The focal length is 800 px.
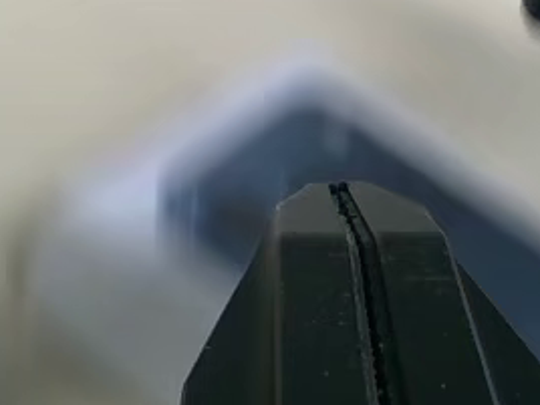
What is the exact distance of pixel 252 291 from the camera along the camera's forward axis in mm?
71

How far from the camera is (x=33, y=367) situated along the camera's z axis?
14.0 cm

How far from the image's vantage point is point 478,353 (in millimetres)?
65

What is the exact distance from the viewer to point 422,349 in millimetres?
64

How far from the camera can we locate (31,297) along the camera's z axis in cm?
14.8

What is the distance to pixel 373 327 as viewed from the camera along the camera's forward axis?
0.07m

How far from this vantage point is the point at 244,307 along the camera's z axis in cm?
6.9

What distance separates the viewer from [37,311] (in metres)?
0.15

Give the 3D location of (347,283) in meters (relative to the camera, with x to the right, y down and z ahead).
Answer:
(0.007, 0.007, 0.069)

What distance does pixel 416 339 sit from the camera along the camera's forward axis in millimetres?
65

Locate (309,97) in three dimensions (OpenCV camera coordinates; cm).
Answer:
(1.1, -2.9, 22.0)
